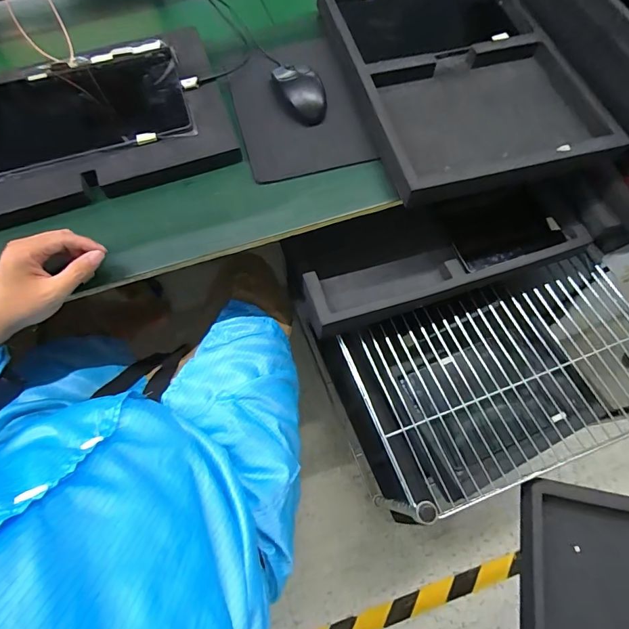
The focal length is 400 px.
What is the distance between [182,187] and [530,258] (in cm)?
49.9

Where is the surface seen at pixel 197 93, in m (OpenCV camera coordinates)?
(-0.161, -0.303, 0.525)

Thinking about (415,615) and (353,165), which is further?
(415,615)

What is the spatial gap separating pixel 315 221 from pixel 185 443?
296 millimetres

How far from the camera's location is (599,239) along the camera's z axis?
0.589m

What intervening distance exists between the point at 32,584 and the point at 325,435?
2.857 ft

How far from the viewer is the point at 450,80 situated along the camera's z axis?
566 mm

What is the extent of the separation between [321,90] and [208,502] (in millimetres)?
535

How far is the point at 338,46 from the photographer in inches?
22.97

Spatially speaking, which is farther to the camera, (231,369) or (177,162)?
(231,369)

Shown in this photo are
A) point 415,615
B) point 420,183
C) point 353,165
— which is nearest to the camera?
point 420,183

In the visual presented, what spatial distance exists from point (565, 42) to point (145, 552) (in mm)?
774

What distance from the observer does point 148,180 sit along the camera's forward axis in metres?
0.488

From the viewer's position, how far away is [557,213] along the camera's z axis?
2.002 feet

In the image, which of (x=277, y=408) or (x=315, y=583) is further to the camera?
(x=315, y=583)

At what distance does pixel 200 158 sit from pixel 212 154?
0.017m

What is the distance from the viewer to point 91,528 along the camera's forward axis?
0.901ft

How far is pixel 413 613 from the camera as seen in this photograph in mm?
912

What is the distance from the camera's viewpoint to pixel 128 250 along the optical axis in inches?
18.30

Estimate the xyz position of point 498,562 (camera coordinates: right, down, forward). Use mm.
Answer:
(423, 571, 950)

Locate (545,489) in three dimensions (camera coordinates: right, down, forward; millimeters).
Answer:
(309, 235, 552)

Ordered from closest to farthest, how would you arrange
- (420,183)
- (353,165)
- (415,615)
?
(420,183) → (353,165) → (415,615)

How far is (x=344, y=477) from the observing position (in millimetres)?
1018
